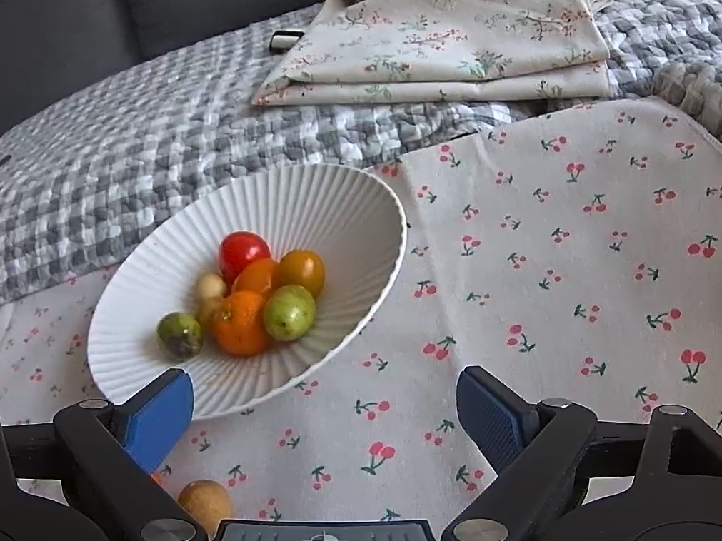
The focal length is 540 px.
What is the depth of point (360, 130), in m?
0.422
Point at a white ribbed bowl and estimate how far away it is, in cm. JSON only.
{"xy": [334, 210], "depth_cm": 36.3}
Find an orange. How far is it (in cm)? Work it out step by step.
Position in the image: (239, 333)
Edge pixels: (236, 291), (242, 356)
Span in the image = sqrt((242 - 236)^2 + (356 - 291)^2) = 65 px
Physical span ≈ 3.7 cm
Distance = focal length * physical span / span in the image = 540 * 3.7 / 65 = 30.7 cm
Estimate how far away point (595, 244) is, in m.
0.280
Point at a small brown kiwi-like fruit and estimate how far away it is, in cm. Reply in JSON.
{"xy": [208, 500], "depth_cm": 23.1}
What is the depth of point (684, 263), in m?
0.236
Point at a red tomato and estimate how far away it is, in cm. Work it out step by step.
Position in the image: (239, 249)
Edge pixels: (218, 267), (260, 237)
Span in the image = sqrt((260 - 218)^2 + (267 - 237)^2) = 52 px
Physical span ≈ 3.6 cm
Distance = focal length * physical span / span in the image = 540 * 3.6 / 52 = 37.4 cm
